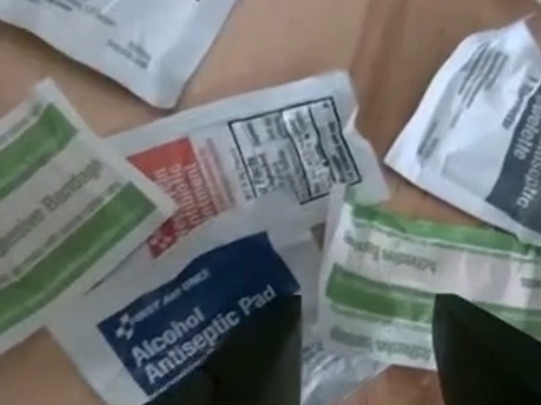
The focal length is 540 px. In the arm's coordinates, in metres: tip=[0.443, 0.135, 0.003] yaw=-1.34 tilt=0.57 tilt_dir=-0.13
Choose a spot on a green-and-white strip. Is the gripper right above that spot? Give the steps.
Green-and-white strip: at (515, 279)
Spot straight below the gripper: (371, 313)
Offset right in the picture ≈ 0.037 m
Offset up in the picture ≈ 0.009 m
Picture right, in the arm's axes = (cos(yaw), sin(yaw)) = (cos(-1.34), sin(-1.34)) = (0.229, -0.973)
Picture up, in the arm's axes = (-sin(yaw), cos(yaw)) = (0.973, 0.229)
Move = offset right × picture right + offset up × picture up = 0.037 × (0.229, -0.973) + 0.009 × (0.973, 0.229) = (0.017, -0.034) m
New position = tip + move = (0.443, 0.135) + (0.017, -0.034) = (0.460, 0.101) m
Distance to move = √(0.017² + (-0.034)²) = 0.038 m
Lined up (within 0.02 m)? 0.038 ≥ 0.02, so no
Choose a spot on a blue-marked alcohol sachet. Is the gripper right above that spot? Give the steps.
Blue-marked alcohol sachet: at (189, 322)
Spot straight below the gripper: (371, 313)
Offset right in the picture ≈ -0.037 m
Offset up in the picture ≈ -0.001 m
Picture right, in the arm's axes = (cos(yaw), sin(yaw)) = (cos(-1.34), sin(-1.34)) = (0.229, -0.973)
Picture up, in the arm's axes = (-sin(yaw), cos(yaw)) = (0.973, 0.229)
Move = offset right × picture right + offset up × picture up = -0.037 × (0.229, -0.973) + (-0.001) × (0.973, 0.229) = (-0.009, 0.036) m
New position = tip + move = (0.443, 0.135) + (-0.009, 0.036) = (0.434, 0.171) m
Distance to move = √((-0.009)² + 0.036²) = 0.037 m
Lined up (within 0.02 m)? 0.037 ≥ 0.02, so no
